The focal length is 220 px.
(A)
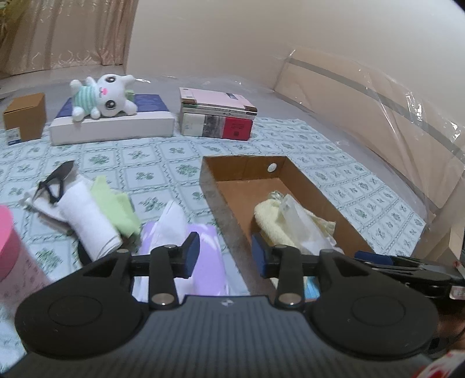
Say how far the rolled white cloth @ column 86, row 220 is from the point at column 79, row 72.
Around 163.2 cm.
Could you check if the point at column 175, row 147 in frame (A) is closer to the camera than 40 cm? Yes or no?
No.
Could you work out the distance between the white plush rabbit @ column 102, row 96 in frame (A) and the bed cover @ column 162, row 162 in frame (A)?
Around 24.6 cm.
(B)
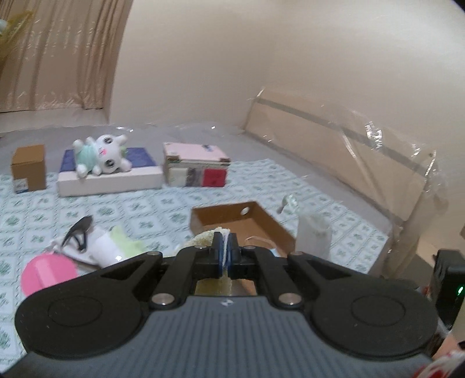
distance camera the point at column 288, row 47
Around 160.5 cm.
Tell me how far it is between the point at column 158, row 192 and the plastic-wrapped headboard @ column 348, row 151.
Around 119.4 cm.
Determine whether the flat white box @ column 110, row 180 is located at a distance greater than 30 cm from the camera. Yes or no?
Yes.
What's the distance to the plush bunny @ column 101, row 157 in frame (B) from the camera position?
Around 57.3 cm.
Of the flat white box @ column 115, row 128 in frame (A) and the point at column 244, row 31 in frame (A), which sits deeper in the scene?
The point at column 244, row 31 in frame (A).
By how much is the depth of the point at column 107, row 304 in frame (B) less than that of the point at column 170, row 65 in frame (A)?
120.1 cm.
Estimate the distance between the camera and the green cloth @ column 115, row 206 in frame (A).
Around 28.1 cm.
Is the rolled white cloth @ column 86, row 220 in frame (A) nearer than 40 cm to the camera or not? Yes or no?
Yes.
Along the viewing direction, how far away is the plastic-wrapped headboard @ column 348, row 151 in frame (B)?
Around 125.5 cm.
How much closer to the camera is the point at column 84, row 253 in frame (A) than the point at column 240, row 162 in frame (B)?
91.5 cm.
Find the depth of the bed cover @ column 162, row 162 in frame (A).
Around 48.5 cm.
